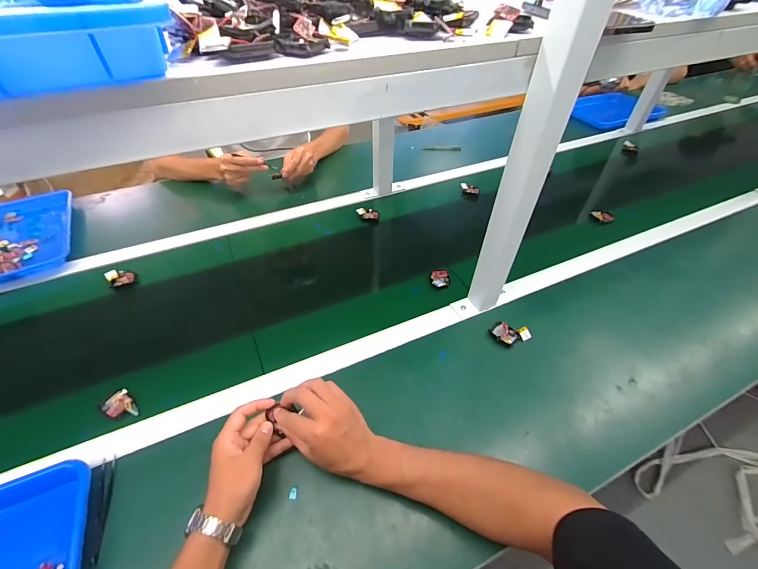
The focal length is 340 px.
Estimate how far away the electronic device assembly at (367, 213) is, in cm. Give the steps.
Opposite edges: (355, 212), (379, 214)
Real span ≈ 6.1 cm
Apparent span = sqrt((379 - 355)^2 + (214 - 212)^2) = 24 px
Depth = focal length * real span / apparent span = 340 * 6.1 / 24 = 86.4 cm
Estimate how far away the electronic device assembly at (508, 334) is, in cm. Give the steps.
Opposite edges: (489, 329), (530, 338)
Real span ≈ 7.4 cm
Apparent span = sqrt((530 - 489)^2 + (338 - 329)^2) = 42 px
Depth = focal length * real span / apparent span = 340 * 7.4 / 42 = 59.9 cm
